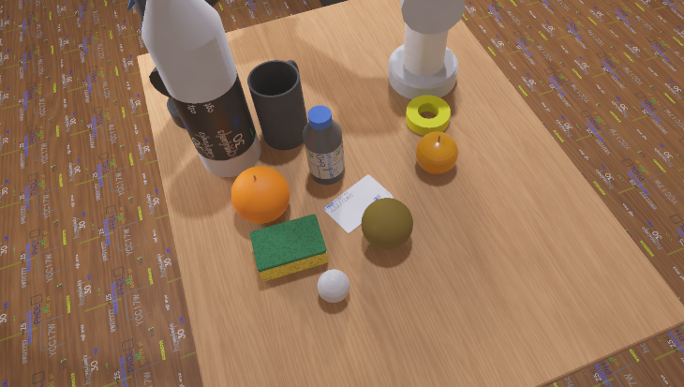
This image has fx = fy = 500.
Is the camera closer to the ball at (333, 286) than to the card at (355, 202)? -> yes
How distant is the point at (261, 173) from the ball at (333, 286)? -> ~0.174 metres
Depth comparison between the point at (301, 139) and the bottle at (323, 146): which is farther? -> the point at (301, 139)
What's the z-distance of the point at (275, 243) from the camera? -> ~0.638 metres
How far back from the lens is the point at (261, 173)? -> ~0.656 metres
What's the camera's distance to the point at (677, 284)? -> ~1.269 metres
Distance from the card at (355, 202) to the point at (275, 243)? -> ~0.131 metres
